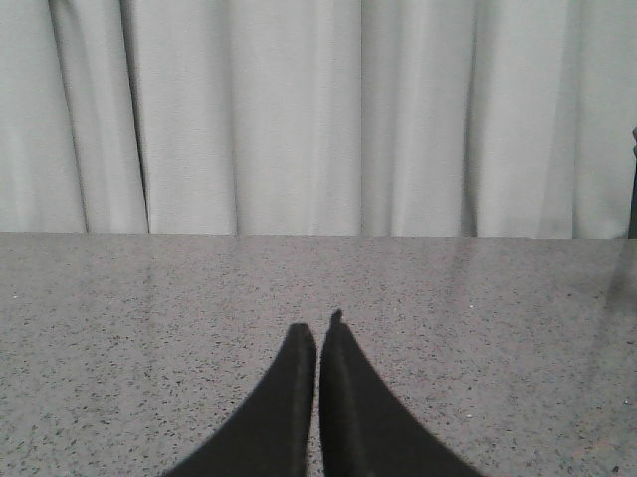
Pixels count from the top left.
Farther one, the spot at pixel (550, 202) or the spot at pixel (67, 369)?
spot at pixel (550, 202)

please estimate depth for the spot at pixel (44, 122)
(Unit: cm)
56.0

The spot at pixel (533, 140) is how far from the camera, in cm?
60.8

Checking: how far is the spot at pixel (360, 196) from my camera right now, in cm?
61.6

What is the distance between the camera and the spot at pixel (471, 201), in cm?
65.4

